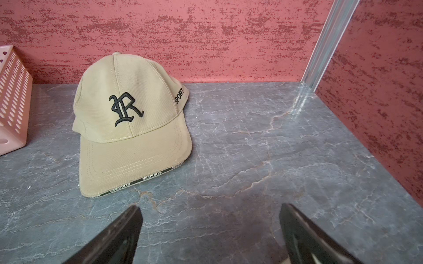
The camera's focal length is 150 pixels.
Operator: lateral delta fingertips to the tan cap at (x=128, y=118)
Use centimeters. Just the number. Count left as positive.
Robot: +12.1
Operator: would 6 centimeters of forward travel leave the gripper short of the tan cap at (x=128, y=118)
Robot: Yes.
